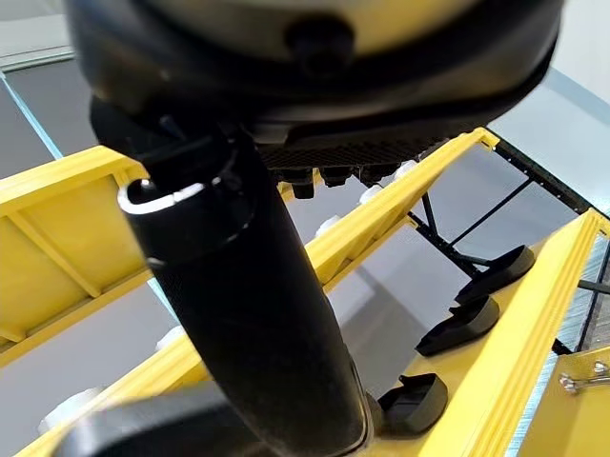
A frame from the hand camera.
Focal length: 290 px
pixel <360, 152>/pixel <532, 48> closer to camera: pixel <532, 48>
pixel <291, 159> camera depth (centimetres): 7.2
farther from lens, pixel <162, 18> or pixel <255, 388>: pixel <255, 388>
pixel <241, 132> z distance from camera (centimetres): 5.7
